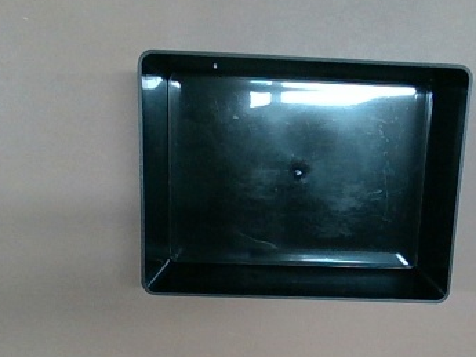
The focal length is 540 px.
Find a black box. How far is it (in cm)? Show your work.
Location: (152, 177)
Edge pixels: (142, 172), (460, 185)
Span in pixels = √((460 − 142)² + (185 − 172)²) = 318 px
Actual span ≈ 33.4 cm
Distance = focal length × actual span ÷ span in pixels = 540 × 33.4 ÷ 318 = 56.7 cm
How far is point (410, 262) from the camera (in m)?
0.653
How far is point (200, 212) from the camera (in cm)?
63.4
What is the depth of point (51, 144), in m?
0.611
